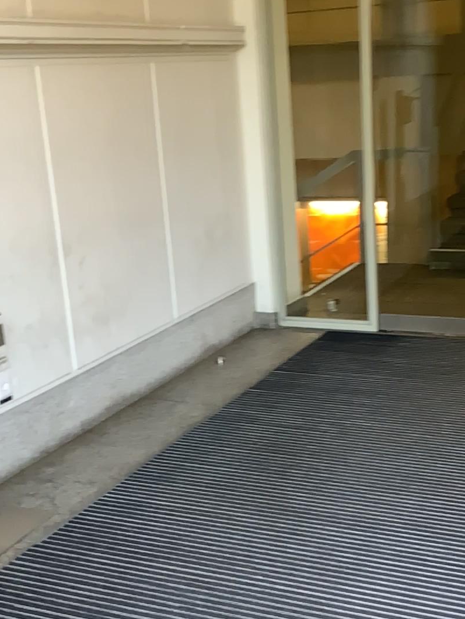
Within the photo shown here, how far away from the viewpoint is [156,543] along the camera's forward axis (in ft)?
10.6

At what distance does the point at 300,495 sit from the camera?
3533 millimetres

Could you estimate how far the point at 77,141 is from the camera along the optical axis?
4161 mm

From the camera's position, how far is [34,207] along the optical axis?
393cm

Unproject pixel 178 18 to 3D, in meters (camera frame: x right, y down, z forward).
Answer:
(-0.27, -1.49, 4.84)

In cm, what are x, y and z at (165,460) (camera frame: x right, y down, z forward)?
(-28, 64, 394)

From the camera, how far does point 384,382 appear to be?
15.2ft

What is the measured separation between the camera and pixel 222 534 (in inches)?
129

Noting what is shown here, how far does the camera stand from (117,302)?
4502 mm

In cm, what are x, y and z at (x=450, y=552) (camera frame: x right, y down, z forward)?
(71, 80, 302)

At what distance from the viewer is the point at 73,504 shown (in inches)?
141

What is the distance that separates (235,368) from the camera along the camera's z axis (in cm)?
495
